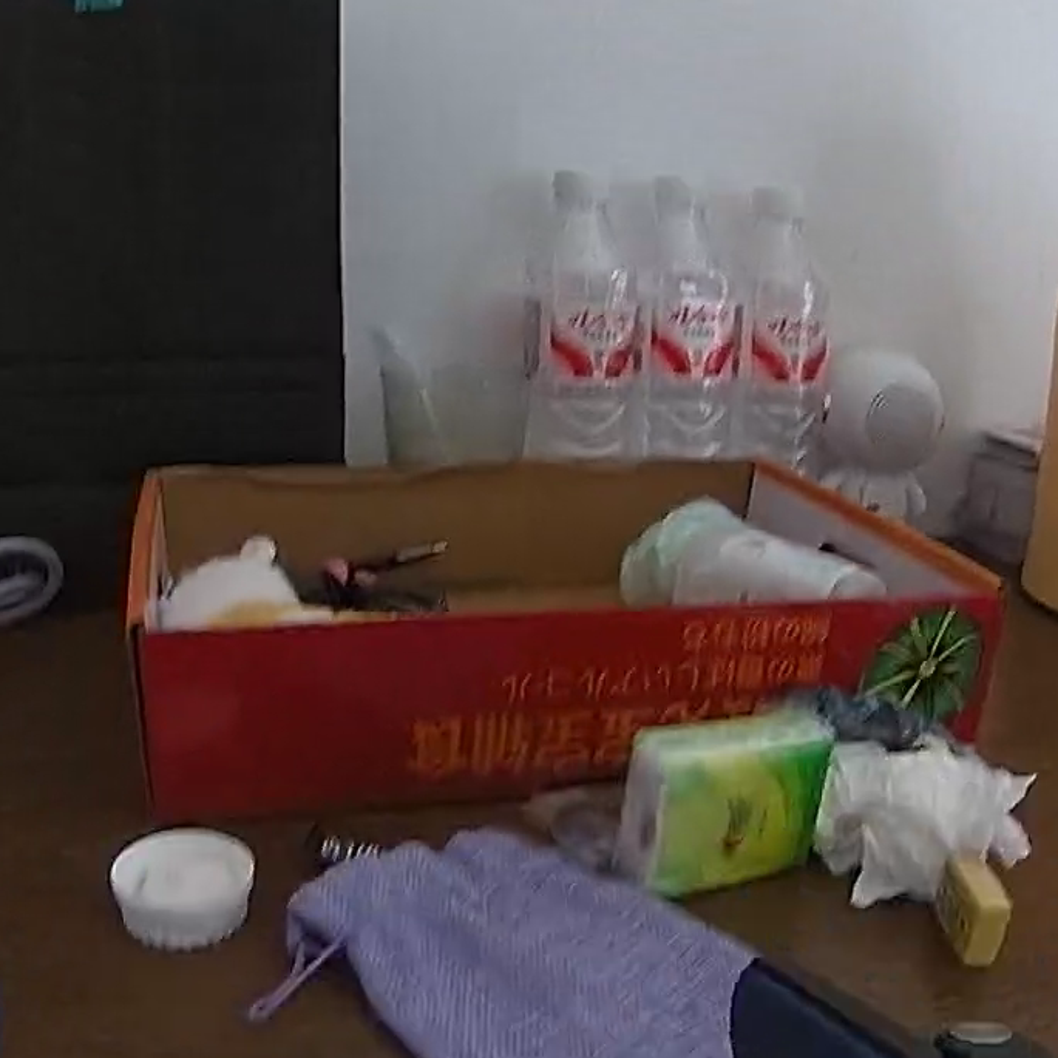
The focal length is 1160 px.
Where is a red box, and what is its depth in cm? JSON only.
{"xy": [538, 683], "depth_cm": 37.7}
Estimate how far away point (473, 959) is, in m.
0.297
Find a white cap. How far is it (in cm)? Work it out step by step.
Location: (178, 885)
Opposite edges: (113, 890), (250, 890)
Span in pixels = 250 - 113 = 137 px
Real span ≈ 3.9 cm
Depth = focal length × real span / span in pixels = 1160 × 3.9 / 137 = 33.0 cm
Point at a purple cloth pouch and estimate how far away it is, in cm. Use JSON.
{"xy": [572, 1003], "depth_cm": 28.2}
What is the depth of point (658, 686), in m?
0.384
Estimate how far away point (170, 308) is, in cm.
53.9
